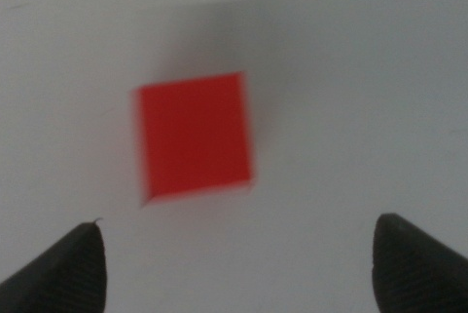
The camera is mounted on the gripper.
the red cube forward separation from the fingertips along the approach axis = 9.0 cm.
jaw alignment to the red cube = 1.9 cm left, 1.0 cm up.
